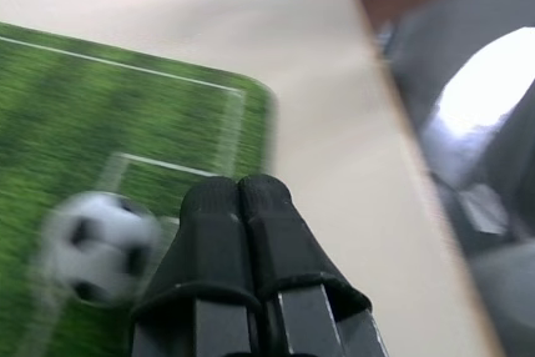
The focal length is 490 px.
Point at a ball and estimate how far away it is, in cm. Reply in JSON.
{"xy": [99, 246], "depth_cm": 9.8}
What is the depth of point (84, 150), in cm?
14.2
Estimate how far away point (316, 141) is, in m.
0.161
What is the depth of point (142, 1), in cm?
23.1
